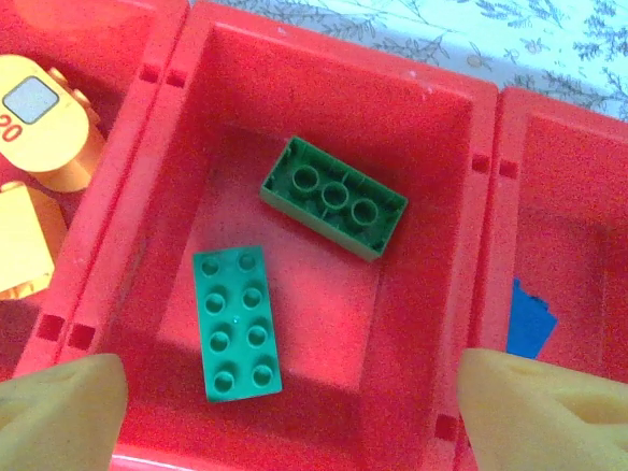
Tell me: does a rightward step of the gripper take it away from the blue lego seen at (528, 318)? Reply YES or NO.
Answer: NO.
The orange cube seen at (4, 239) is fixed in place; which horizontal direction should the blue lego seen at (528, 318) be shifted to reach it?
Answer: Left.
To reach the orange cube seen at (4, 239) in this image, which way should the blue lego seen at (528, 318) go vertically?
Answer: Up.
